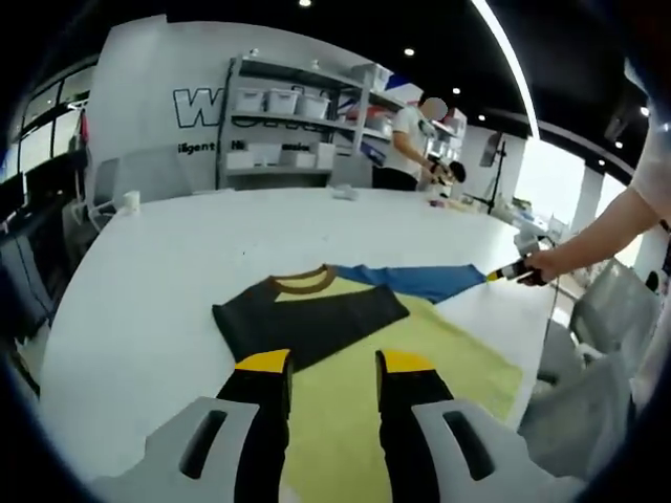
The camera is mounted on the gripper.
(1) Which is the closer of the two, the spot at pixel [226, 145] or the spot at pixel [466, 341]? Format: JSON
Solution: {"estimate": "spot at pixel [466, 341]"}
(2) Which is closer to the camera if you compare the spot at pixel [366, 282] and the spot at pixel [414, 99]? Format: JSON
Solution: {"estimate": "spot at pixel [366, 282]"}
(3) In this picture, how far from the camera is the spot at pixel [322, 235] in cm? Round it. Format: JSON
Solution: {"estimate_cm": 62}
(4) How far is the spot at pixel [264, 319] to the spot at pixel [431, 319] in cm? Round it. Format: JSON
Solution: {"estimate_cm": 28}
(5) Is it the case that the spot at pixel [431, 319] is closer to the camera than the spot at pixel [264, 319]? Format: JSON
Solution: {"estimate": false}
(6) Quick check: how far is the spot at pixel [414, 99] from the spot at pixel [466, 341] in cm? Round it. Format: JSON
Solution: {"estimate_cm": 448}
